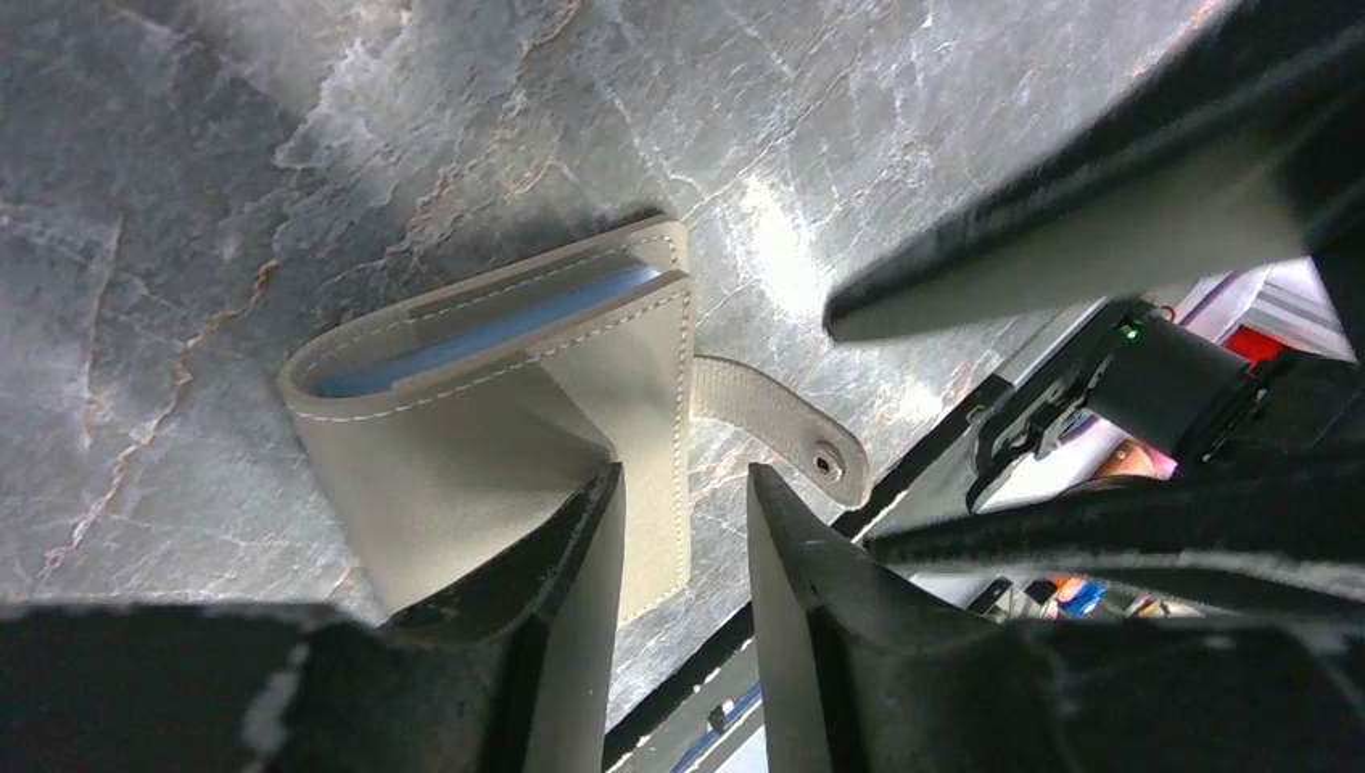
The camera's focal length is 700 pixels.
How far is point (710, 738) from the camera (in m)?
0.361
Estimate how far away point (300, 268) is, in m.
0.106
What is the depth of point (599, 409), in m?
0.138
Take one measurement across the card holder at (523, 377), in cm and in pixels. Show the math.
Physical span ≈ 9.1 cm
Edge pixels: (350, 540), (712, 357)
Span in pixels = √((712 − 350)² + (540 − 357)²) = 406 px
